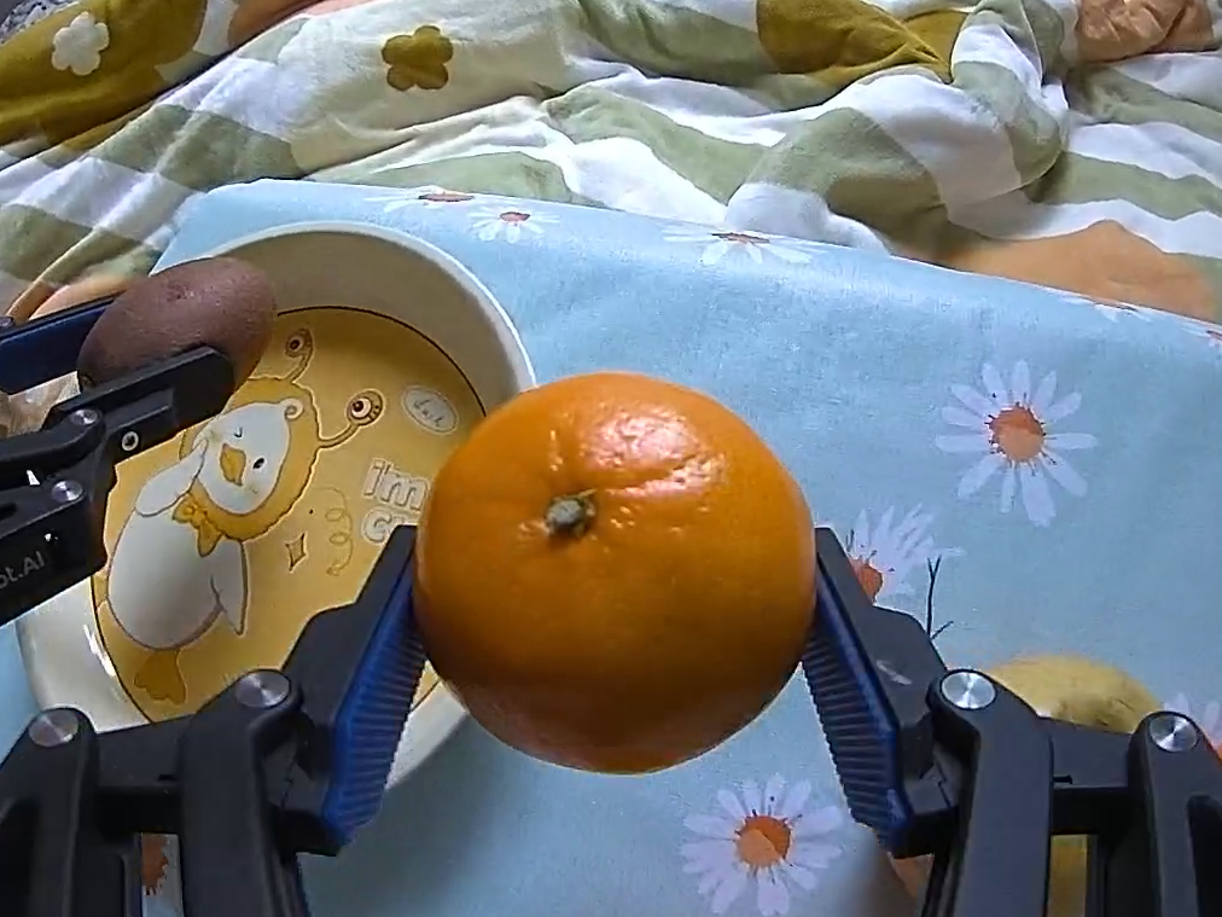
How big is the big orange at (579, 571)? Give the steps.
Actual size ≈ 5.2 cm
Endpoints: (417, 567), (813, 577)
Size in the image = √((813 - 417)² + (577 - 567)²) = 396 px
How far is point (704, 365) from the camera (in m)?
0.235
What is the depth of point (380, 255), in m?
0.238
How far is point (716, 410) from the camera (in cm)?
10.0
